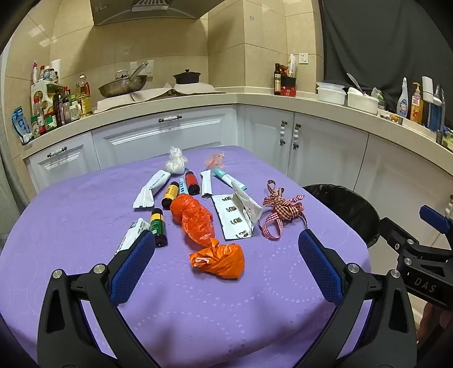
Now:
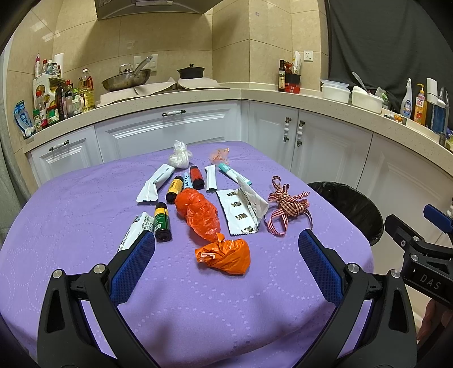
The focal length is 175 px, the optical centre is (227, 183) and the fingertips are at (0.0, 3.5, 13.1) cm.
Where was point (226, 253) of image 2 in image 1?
[220, 257]
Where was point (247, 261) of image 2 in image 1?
[240, 266]
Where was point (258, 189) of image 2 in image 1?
[252, 193]
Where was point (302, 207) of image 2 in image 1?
[297, 211]
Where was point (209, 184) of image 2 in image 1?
[205, 190]
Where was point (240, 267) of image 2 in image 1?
[234, 271]
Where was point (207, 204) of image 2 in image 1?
[201, 210]
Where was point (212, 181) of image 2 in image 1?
[207, 186]
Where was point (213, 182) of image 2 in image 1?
[209, 188]
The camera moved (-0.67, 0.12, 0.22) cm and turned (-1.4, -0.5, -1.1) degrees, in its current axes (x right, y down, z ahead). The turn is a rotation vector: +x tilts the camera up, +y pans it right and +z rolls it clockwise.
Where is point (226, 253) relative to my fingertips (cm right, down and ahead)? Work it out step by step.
Match in image 1: (220, 257)
Lens distortion: small
Corrected for the turn = (220, 257) rotated by (1.4, 0.5, 1.1) degrees = (220, 252)
Disparity in x = 220 − 226 = -6 px, too small to triangulate
Estimated depth ≈ 17.6 cm
Right of the camera ≈ -0.1 cm
Down from the camera ≈ 7.5 cm
Offset = (right, down, depth) − fingertips = (-0.1, 7.5, 17.6) − (0.0, 3.5, 13.1) = (-0.1, 4.0, 4.5) cm
Between the fingers? no
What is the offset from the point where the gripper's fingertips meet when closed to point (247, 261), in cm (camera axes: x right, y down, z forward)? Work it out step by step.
Match in image 1: (240, 266)
Lens distortion: small
Corrected for the turn = (240, 266) rotated by (1.4, 0.5, 1.1) degrees = (240, 261)
Disparity in x = 240 − 247 = -7 px, too small to triangulate
Estimated depth ≈ 17.9 cm
Right of the camera ≈ 2.1 cm
Down from the camera ≈ 8.7 cm
Offset = (right, down, depth) − fingertips = (2.1, 8.7, 17.9) − (0.0, 3.5, 13.1) = (2.1, 5.2, 4.8) cm
Between the fingers? no
